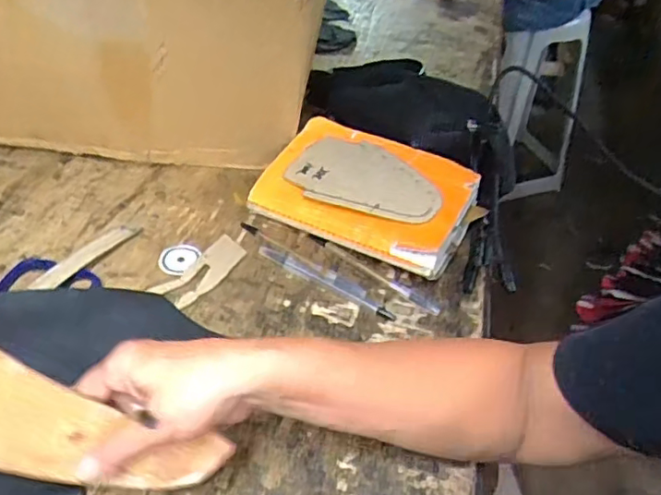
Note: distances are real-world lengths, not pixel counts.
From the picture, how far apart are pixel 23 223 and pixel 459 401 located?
1.491ft

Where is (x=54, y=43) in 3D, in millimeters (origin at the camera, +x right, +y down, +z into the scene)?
(-265, -195, 552)

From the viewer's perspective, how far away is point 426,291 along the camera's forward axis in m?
0.53

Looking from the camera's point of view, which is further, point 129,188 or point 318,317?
point 129,188

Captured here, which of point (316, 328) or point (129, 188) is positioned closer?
point (316, 328)

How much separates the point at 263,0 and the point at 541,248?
165.4 cm

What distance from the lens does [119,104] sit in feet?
2.02

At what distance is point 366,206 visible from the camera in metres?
0.54

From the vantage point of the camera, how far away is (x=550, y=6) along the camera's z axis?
1418mm

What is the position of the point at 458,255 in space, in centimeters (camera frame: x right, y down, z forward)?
(12.6, 0.8, 56.8)

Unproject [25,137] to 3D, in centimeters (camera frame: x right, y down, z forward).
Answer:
(-34.1, -12.3, 64.3)

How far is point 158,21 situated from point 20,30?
12.7 centimetres

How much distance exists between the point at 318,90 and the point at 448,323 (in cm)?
36.6

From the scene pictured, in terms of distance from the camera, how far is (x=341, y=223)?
0.54 m

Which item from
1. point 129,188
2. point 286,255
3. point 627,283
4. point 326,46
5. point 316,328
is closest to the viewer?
point 316,328

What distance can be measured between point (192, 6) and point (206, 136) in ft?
0.52

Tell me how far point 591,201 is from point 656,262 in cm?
56.0

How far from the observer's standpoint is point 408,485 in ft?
1.30

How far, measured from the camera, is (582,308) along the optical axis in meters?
1.44

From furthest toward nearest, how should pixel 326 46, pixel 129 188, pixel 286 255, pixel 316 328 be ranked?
1. pixel 326 46
2. pixel 129 188
3. pixel 286 255
4. pixel 316 328

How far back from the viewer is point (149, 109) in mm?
632

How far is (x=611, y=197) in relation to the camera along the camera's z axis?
1.97 m
